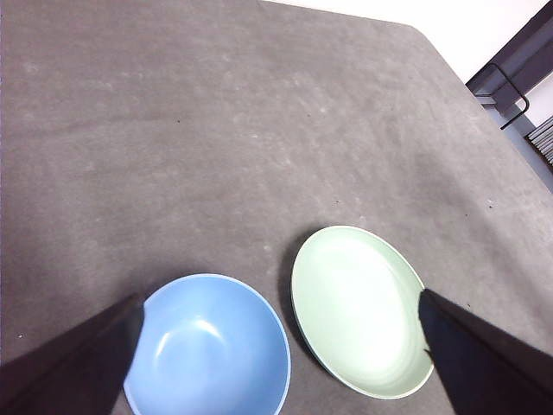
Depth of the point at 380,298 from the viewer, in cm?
49.2
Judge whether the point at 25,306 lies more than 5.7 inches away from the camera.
yes
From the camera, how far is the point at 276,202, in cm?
50.6
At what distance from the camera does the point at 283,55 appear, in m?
0.702
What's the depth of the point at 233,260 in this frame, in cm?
42.9
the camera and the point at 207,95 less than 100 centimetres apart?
yes
